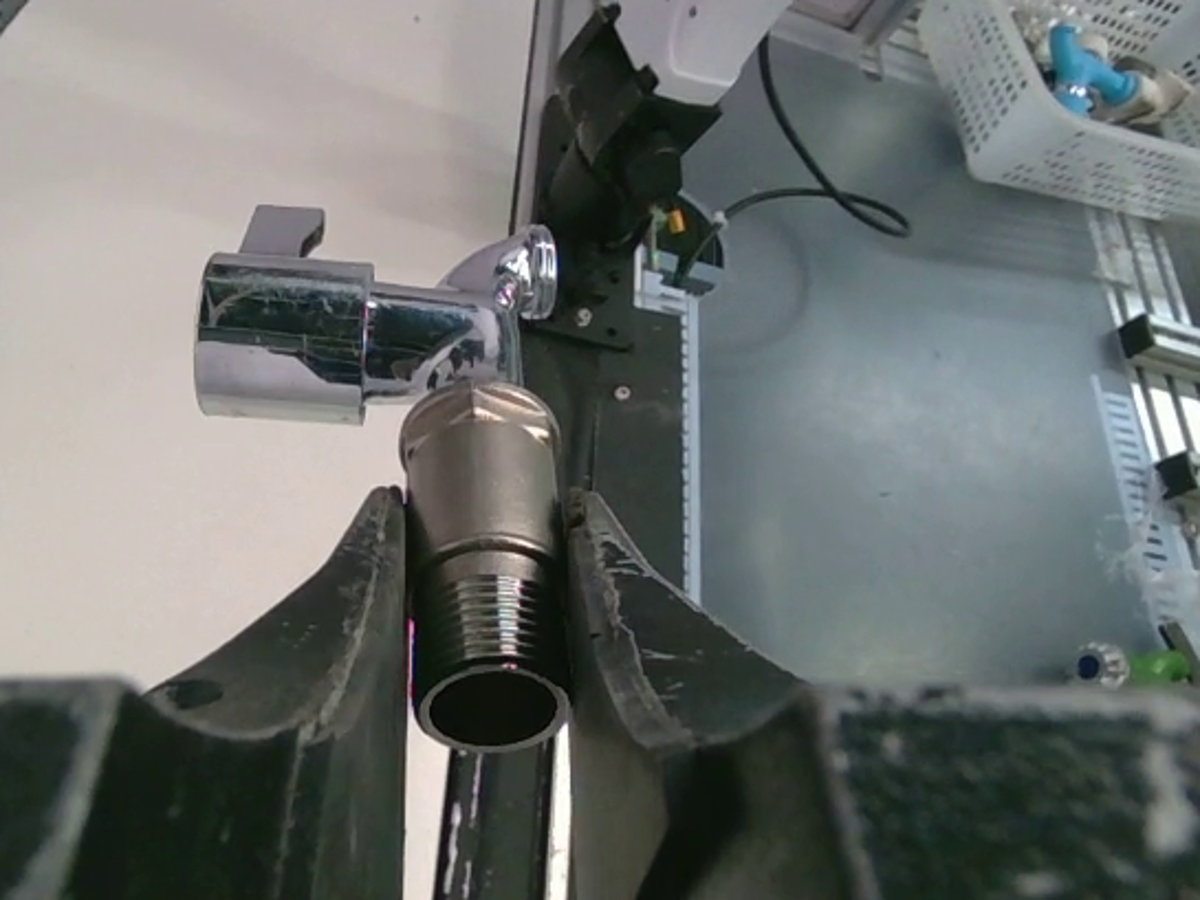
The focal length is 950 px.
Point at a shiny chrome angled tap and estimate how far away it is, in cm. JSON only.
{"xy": [322, 339], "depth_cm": 15.9}
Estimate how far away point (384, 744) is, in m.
0.094
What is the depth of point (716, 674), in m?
0.078
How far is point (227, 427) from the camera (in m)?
0.500
